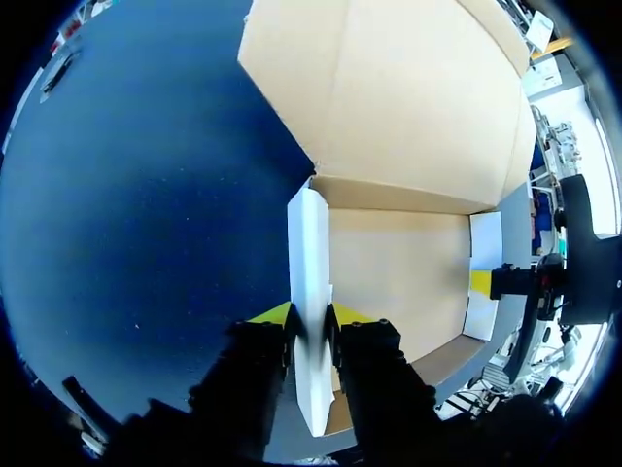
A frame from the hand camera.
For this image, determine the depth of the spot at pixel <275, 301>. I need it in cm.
11.1
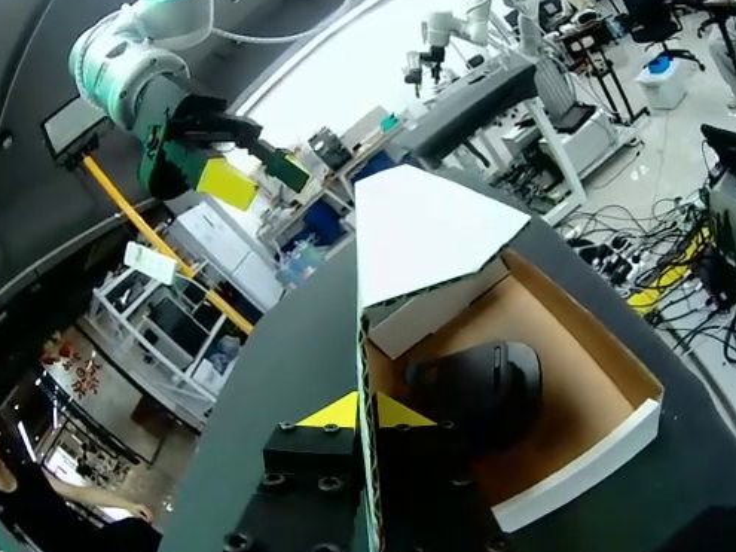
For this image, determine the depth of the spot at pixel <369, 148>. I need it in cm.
409.4
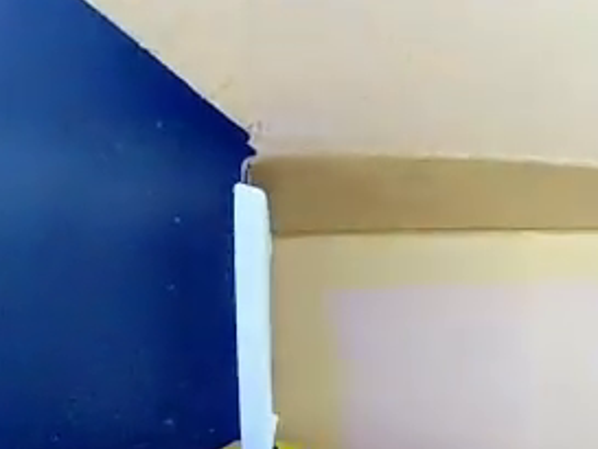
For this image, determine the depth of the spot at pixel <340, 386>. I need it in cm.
11.0
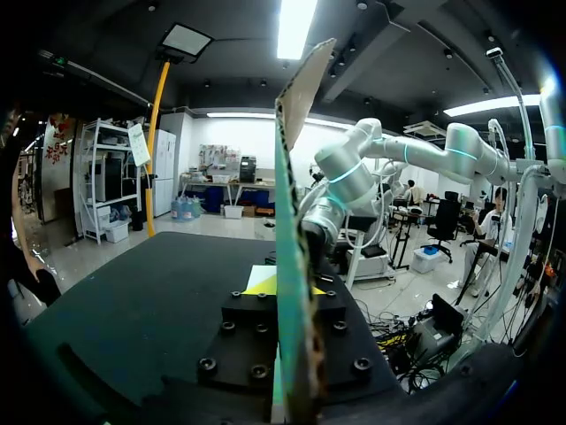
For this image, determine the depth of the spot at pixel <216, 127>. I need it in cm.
462.6
